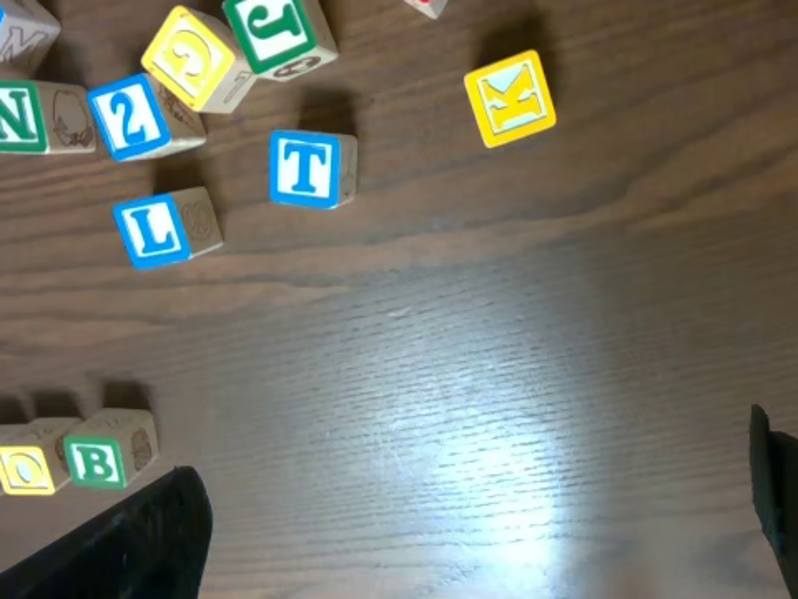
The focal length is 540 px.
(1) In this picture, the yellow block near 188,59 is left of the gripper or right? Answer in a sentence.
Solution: It's left for the yellow block near 188,59.
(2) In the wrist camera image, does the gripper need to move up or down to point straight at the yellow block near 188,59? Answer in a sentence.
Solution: Move up in the image.
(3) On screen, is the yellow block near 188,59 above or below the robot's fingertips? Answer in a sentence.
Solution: The yellow block near 188,59 appears above the robot's fingertips in the picture.
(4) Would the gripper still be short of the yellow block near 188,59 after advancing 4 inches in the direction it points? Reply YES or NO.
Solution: YES
